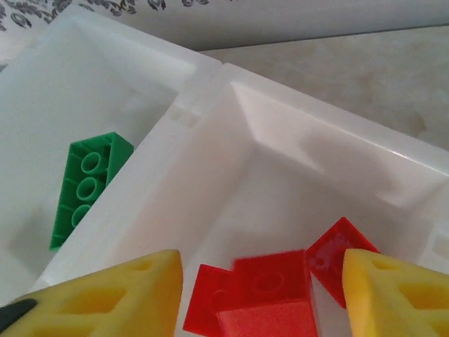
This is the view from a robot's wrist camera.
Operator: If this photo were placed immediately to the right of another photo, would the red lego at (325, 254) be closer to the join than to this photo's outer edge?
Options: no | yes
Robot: no
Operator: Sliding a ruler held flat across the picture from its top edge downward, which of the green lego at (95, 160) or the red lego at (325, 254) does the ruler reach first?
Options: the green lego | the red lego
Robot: the green lego
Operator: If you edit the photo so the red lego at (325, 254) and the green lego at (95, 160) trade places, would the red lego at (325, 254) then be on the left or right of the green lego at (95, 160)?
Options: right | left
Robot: left
